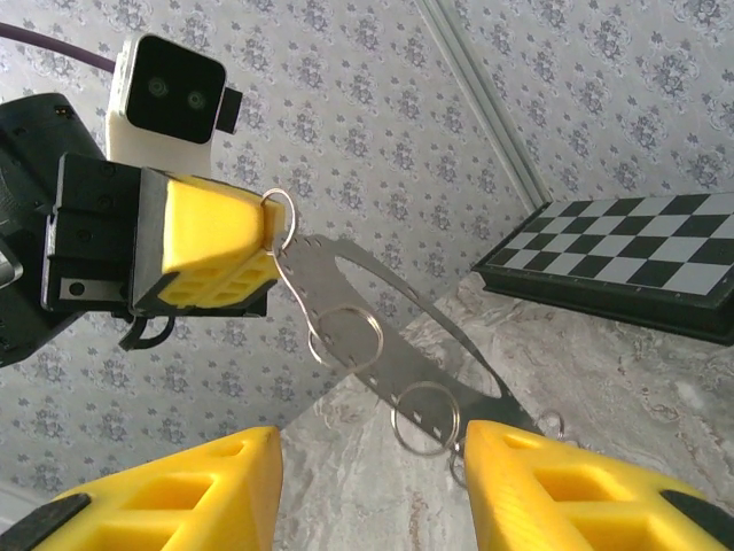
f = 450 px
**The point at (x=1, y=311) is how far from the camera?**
It's 9.9 inches away.

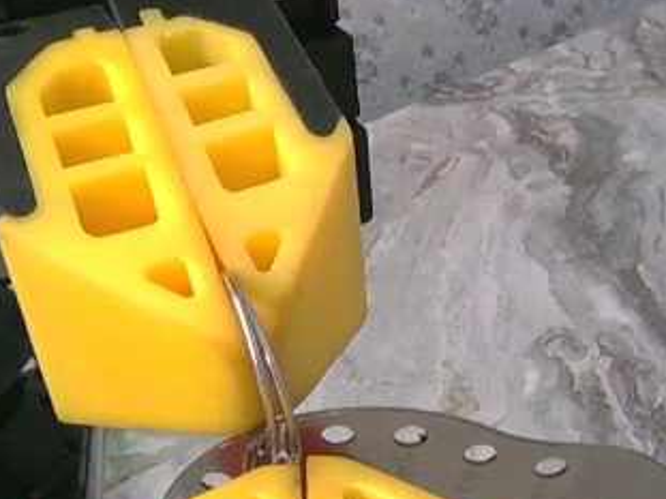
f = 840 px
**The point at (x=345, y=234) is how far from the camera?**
It's 4.6 inches away.

